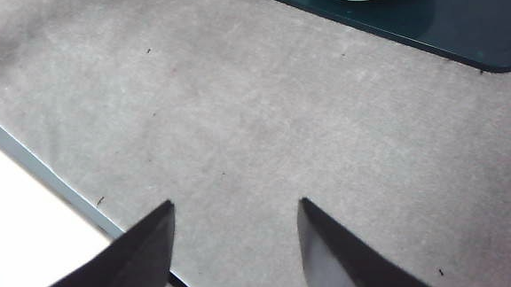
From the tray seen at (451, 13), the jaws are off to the left as seen in the photo.
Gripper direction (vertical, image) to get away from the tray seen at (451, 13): down.
